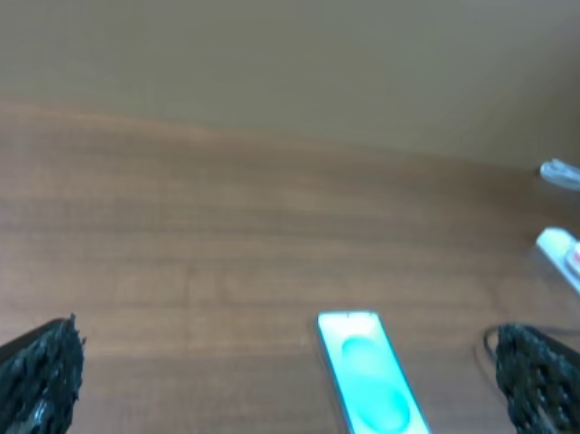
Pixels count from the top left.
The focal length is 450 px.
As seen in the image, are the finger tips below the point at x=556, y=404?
No.
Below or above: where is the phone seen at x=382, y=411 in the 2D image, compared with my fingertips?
The phone seen at x=382, y=411 appears below the fingertips in the 2D image.
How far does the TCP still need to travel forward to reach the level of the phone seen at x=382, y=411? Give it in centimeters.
Close to 18.2 centimeters.
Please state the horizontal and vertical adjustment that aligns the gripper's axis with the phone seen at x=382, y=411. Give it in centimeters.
It's 7.1 centimeters right and 26.3 centimeters down.
